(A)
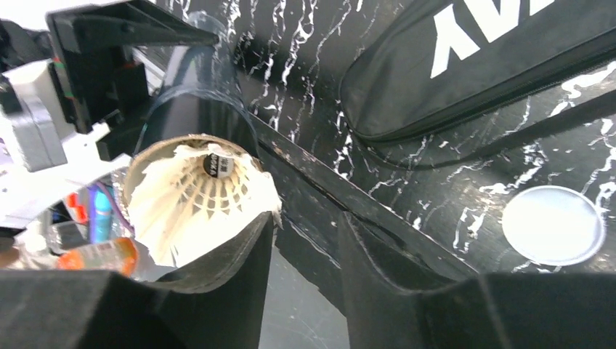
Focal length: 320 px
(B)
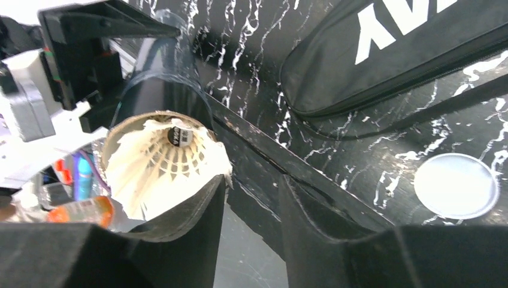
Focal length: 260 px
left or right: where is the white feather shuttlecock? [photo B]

left

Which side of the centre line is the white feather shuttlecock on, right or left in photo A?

left

